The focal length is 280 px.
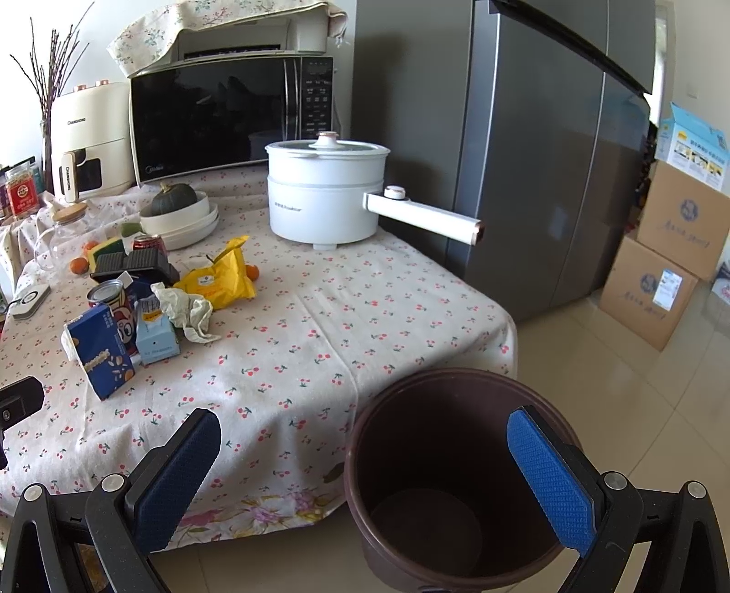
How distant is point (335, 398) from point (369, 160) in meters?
0.411

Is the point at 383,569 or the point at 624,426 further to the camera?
the point at 624,426

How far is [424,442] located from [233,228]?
55.9 cm

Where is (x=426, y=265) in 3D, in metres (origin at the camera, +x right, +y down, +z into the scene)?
(0.105, -0.072, 0.573)

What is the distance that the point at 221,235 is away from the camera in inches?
24.84

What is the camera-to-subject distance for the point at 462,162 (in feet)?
1.979

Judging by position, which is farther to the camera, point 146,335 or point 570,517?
point 146,335

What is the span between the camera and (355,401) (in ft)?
1.092

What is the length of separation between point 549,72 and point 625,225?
2.881 ft

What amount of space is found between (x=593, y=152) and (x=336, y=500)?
1.007m

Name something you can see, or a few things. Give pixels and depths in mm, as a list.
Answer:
- dark blue carton (103, 356): 272 mm
- white electric pot (324, 192): 540 mm
- brown bin (456, 479): 498 mm

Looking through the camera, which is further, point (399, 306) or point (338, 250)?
point (338, 250)

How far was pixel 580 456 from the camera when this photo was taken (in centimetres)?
7.3

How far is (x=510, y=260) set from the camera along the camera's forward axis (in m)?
0.738

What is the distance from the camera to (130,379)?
309mm

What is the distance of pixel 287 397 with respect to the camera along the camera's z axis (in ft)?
0.999

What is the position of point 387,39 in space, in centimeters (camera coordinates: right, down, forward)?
(5.7, -69.4, 66.3)

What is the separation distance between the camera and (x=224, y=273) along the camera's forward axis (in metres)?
0.434
